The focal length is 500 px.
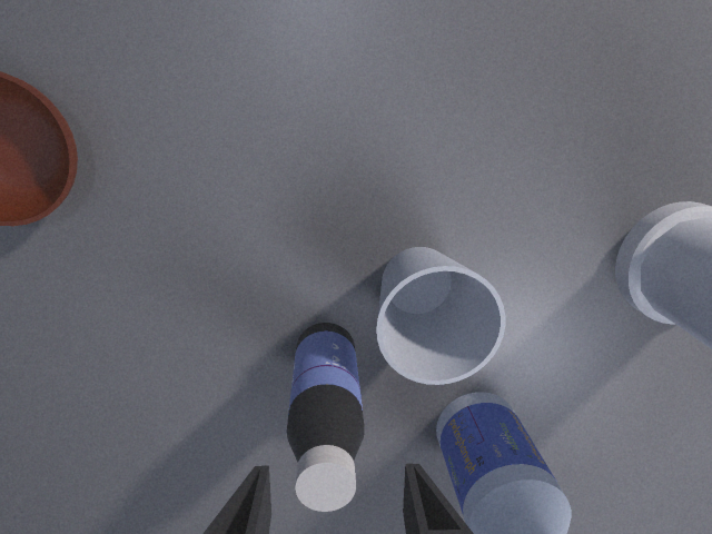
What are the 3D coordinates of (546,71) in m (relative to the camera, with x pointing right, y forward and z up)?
(0.126, 0.331, 0.129)

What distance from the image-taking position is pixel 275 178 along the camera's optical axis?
13.48 inches

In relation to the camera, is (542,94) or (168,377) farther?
(168,377)

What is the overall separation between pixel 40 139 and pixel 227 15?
14.4cm

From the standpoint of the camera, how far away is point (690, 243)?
12.80 inches

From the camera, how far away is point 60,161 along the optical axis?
32.6cm

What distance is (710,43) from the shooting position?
331 millimetres

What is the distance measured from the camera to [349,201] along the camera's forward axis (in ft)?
1.15

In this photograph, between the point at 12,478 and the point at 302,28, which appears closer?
the point at 302,28

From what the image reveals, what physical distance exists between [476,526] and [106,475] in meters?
0.30

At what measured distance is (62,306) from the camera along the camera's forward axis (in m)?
0.36

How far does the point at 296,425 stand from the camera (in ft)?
0.91

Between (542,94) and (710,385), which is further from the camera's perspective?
(710,385)

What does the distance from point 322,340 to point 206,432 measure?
13.7 centimetres

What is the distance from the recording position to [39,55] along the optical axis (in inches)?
12.20

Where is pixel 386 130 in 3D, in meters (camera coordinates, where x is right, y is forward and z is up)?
(0.021, 0.337, 0.091)

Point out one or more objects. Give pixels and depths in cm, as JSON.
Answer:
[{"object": "bottle", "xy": [325, 416], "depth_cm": 27.3}, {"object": "cup", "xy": [437, 317], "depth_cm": 36.6}, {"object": "bowl", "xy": [32, 154], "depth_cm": 32.4}]

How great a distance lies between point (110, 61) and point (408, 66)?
18.8cm
